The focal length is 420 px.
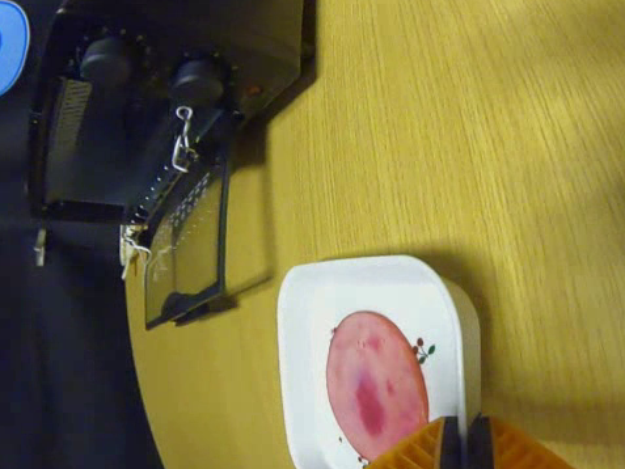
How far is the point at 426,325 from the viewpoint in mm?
175

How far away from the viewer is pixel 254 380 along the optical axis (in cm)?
33.2

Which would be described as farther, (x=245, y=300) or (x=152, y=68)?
(x=245, y=300)

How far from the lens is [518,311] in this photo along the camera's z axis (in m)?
0.156

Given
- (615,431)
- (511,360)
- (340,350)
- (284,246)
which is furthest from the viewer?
(284,246)

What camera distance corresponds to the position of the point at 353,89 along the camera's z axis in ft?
0.857

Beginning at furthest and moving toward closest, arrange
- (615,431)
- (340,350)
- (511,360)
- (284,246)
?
(284,246)
(340,350)
(511,360)
(615,431)

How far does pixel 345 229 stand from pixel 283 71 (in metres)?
0.147

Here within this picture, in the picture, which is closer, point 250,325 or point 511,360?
point 511,360

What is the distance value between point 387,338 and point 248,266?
6.97 inches

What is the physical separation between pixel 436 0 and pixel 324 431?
0.312 m

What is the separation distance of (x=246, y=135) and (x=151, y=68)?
140 millimetres

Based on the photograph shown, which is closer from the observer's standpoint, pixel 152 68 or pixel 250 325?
pixel 152 68

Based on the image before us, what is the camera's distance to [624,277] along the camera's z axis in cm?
12.1

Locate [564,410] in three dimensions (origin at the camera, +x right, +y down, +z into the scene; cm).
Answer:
(9.4, 8.4, 13.4)

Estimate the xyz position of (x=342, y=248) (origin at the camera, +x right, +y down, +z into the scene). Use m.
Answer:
(0.018, 0.009, 0.249)

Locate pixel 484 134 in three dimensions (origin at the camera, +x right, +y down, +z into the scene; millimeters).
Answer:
(76, -54, 178)

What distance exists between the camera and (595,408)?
12.3 cm

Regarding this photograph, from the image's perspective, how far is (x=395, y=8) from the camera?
0.244 meters

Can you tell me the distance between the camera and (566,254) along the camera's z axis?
0.464 ft

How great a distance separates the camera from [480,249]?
175 mm

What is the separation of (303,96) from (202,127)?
0.085 metres

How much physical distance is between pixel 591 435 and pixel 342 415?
5.42 inches
